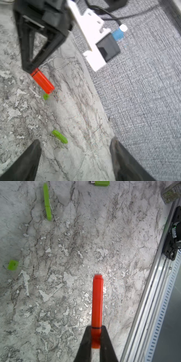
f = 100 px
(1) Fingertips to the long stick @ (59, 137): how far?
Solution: The straight-line distance between the gripper tips and the long stick @ (59, 137) is 0.258 meters.
